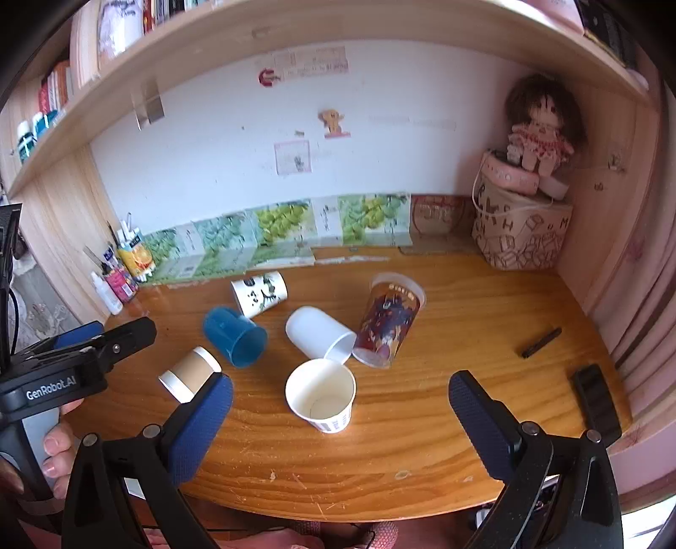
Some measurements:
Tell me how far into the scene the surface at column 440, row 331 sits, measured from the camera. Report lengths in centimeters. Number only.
38.4
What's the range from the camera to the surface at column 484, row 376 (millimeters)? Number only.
320
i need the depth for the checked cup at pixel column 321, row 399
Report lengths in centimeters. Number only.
30.3
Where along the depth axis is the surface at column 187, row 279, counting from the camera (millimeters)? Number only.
545
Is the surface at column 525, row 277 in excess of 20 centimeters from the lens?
Yes.
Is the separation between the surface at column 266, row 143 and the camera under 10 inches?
No.
